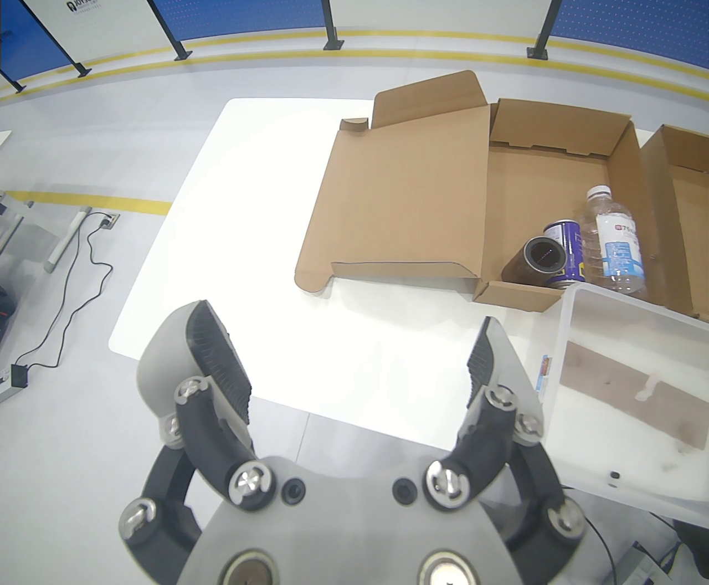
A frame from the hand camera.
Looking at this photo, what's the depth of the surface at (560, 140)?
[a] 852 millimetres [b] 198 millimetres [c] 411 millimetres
c
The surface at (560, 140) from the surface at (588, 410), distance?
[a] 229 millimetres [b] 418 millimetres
b
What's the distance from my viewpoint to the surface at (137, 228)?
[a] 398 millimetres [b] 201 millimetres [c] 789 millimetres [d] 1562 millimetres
d
